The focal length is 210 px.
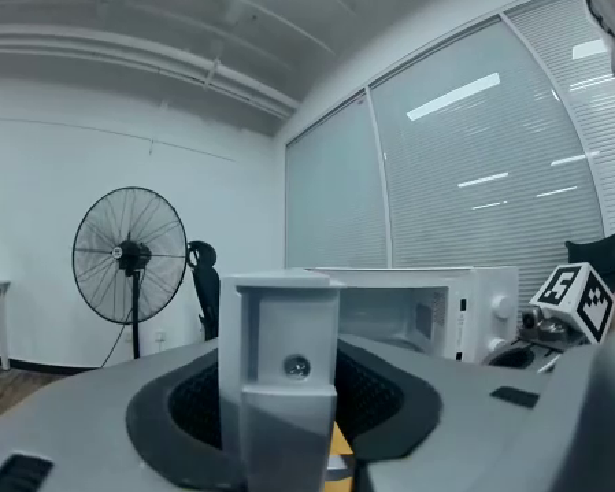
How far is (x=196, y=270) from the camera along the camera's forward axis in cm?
111.3

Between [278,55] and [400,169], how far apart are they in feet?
6.79

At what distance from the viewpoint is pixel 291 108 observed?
2071mm

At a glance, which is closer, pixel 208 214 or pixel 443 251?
pixel 443 251

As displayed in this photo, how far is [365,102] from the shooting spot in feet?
4.55

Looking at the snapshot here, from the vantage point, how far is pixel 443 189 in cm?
100.5

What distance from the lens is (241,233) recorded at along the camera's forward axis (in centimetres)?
195.5

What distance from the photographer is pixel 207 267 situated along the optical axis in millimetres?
1096

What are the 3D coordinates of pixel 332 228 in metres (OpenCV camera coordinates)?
(0.190, -0.136, 1.581)

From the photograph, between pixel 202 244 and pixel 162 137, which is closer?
pixel 202 244

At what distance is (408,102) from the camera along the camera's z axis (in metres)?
1.13

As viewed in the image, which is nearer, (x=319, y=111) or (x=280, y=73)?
(x=319, y=111)

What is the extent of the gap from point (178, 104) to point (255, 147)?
0.98m

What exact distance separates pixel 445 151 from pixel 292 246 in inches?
55.52

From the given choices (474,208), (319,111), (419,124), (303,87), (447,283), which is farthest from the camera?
(303,87)

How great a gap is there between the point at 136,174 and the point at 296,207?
150.7 centimetres

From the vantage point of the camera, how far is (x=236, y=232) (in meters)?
1.92

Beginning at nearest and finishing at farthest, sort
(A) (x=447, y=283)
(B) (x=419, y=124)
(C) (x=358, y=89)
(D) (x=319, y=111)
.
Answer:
(A) (x=447, y=283), (B) (x=419, y=124), (C) (x=358, y=89), (D) (x=319, y=111)

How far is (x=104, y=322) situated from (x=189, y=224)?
43.83 inches

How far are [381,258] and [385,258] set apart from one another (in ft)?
0.10

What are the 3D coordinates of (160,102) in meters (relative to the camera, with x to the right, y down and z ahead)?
(-1.470, -1.476, 1.515)

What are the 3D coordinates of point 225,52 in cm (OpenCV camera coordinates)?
(-90.4, -227.1, 172.4)

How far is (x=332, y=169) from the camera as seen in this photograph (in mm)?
1625
